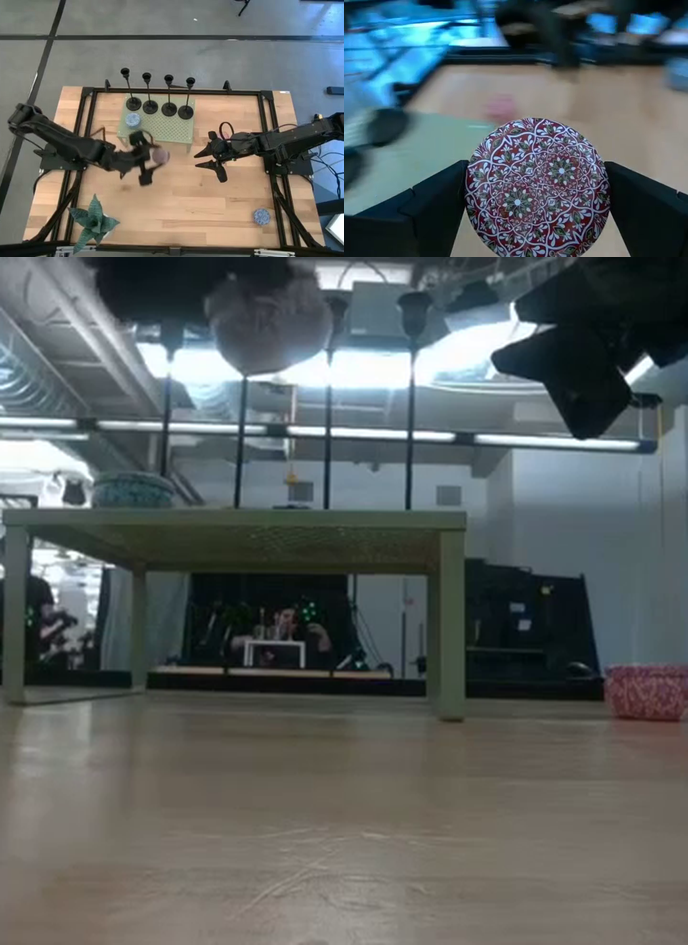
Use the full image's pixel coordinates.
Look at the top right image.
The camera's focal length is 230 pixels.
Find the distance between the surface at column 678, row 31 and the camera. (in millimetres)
About 615 mm from the camera.
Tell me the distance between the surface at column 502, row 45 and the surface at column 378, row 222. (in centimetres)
It comes to 71.3 cm.
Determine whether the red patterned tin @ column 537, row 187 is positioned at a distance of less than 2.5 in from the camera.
No.
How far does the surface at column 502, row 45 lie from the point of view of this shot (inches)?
The surface at column 502, row 45 sits about 27.8 in away.
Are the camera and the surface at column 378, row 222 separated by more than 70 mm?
No.
